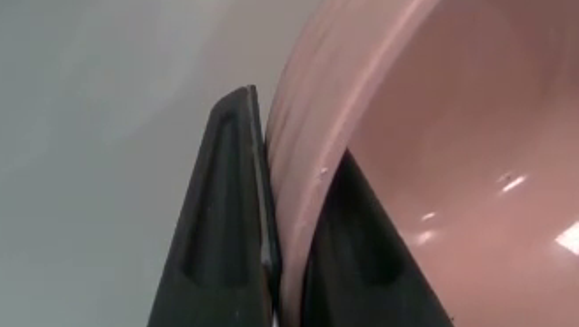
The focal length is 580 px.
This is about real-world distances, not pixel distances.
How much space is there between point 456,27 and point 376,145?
34 millimetres

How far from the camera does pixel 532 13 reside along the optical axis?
14.6 cm

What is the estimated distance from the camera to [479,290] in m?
0.172

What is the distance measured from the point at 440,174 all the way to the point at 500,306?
0.041 metres

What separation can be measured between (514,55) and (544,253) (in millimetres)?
61

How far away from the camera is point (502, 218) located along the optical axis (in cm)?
17.8

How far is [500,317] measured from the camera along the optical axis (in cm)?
17.1

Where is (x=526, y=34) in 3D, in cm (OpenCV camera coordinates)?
(5.9, -3.2, 15.0)

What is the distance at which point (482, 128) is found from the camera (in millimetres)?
166

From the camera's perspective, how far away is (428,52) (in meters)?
0.143

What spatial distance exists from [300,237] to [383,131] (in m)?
0.073

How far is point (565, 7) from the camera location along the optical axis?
146mm

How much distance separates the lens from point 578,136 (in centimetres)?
17.3

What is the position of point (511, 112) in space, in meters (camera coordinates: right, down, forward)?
(0.061, -0.014, 0.166)

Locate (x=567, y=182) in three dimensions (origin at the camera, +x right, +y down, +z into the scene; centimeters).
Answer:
(8.0, 0.5, 17.7)

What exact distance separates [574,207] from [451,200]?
3.6 centimetres

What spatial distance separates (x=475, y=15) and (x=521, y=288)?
0.268ft

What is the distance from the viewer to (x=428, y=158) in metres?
0.163
